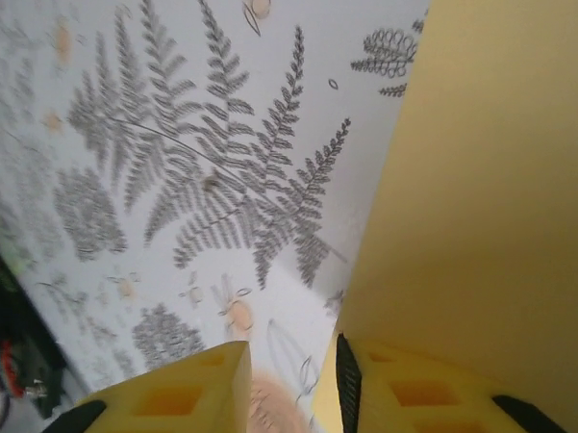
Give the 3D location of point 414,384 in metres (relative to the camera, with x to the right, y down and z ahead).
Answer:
(0.024, 0.032, 0.071)

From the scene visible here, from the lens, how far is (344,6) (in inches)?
3.52

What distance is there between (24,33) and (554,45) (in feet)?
0.798

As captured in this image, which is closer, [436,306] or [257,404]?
[436,306]

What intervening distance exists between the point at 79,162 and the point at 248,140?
0.120 meters

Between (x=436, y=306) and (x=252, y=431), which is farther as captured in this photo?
(x=252, y=431)

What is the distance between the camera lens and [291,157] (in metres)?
0.108

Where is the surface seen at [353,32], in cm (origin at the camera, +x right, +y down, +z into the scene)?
(1.6, -4.4, 8.9)

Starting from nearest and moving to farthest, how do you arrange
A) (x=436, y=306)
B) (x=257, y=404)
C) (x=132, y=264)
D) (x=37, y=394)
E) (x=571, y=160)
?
(x=571, y=160) < (x=436, y=306) < (x=257, y=404) < (x=132, y=264) < (x=37, y=394)

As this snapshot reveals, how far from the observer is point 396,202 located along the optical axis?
0.090 metres

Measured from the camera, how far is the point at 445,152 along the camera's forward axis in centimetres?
8.1

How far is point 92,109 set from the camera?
0.564ft

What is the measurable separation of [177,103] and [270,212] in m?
0.055

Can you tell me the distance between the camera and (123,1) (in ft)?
0.468

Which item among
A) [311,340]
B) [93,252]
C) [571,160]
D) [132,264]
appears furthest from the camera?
[93,252]

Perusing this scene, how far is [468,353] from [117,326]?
176mm

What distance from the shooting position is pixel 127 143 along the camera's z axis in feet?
0.522

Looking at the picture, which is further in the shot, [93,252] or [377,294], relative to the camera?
[93,252]

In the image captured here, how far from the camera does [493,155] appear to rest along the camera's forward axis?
0.245ft

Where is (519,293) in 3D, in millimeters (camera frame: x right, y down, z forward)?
(47, 16, 76)

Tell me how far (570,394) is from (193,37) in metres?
0.139

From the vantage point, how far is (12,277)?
300 mm

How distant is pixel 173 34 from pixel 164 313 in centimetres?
11.4
